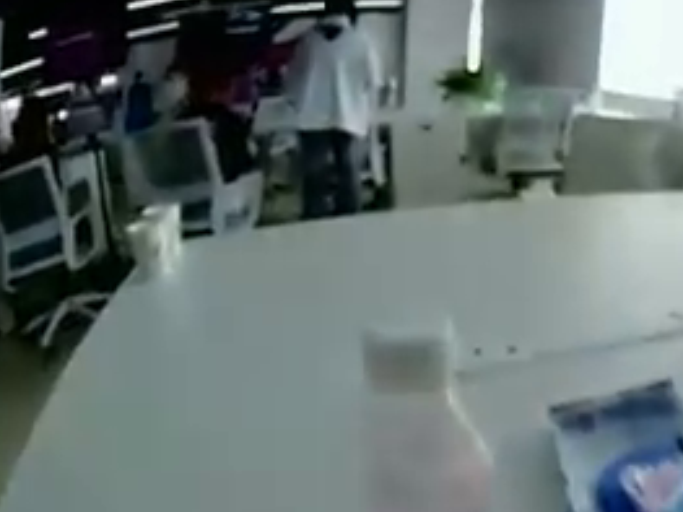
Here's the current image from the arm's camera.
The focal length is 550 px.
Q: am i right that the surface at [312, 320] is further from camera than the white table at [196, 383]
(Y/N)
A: Y
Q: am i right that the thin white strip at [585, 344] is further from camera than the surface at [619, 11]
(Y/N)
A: N
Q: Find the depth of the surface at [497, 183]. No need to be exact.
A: The estimated depth of the surface at [497, 183] from the camera is 322 centimetres.
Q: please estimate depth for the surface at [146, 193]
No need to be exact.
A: The estimated depth of the surface at [146, 193] from the camera is 277 centimetres.
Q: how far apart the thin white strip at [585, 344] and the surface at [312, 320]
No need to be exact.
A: The direct distance between the thin white strip at [585, 344] and the surface at [312, 320] works out to 30 centimetres.
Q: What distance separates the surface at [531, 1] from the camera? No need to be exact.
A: Seen from the camera, the surface at [531, 1] lies at a depth of 511 centimetres.
